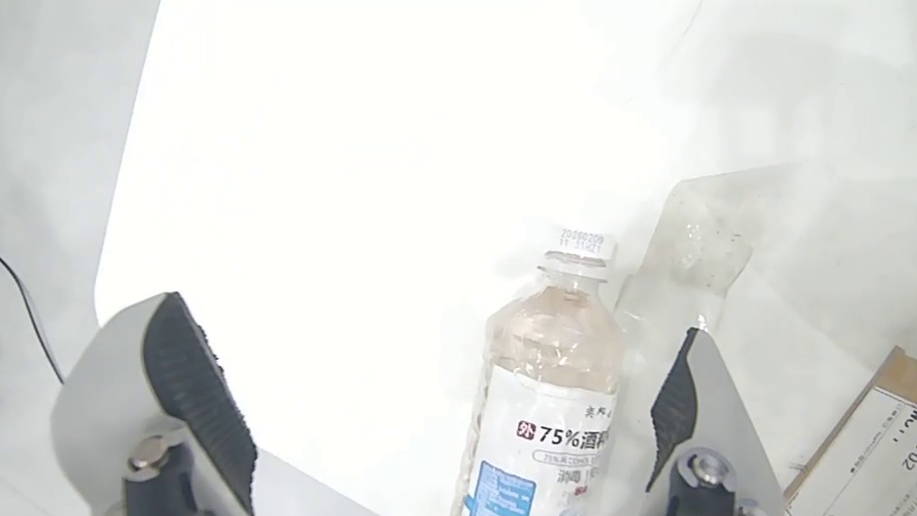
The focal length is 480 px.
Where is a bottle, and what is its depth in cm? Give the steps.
Location: (554, 351)
Edge pixels: (474, 407), (608, 434)
Size in pixels = sqrt((608 - 474)^2 + (434 - 407)^2) = 137 px
Actual size: about 5.9 cm
Depth = focal length * actual size / size in pixels = 480 * 5.9 / 137 = 20.7 cm
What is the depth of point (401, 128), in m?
0.254
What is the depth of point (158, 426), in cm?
8.1
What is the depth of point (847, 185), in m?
0.210
